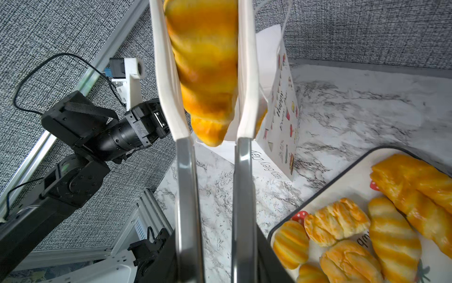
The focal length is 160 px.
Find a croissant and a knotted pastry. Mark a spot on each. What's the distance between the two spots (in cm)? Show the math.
Croissant: at (396, 243), depth ~ 26.7 cm
Knotted pastry: at (339, 220), depth ~ 31.0 cm
Offset in the image plane ~ 6.3 cm
Depth offset = 31.0 - 26.7 = 4.3 cm
Distance = sqrt(offset in the image plane**2 + depth offset**2) = sqrt(6.3**2 + 4.3**2) = 7.6 cm
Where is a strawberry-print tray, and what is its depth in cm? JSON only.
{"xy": [352, 185], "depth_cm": 35.0}
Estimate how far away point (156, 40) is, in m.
0.076
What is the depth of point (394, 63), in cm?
41.0
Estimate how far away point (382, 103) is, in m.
0.380
